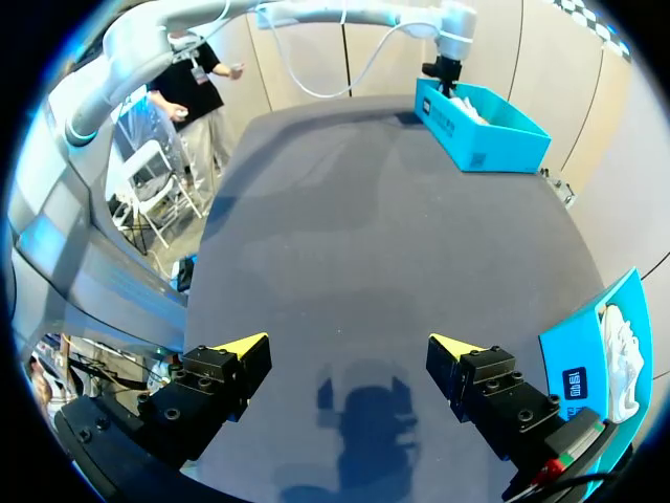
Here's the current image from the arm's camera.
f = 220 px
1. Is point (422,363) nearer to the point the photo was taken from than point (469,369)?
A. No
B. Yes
A.
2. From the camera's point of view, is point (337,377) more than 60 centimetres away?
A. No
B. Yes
A.
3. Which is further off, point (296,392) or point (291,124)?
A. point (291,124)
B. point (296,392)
A.
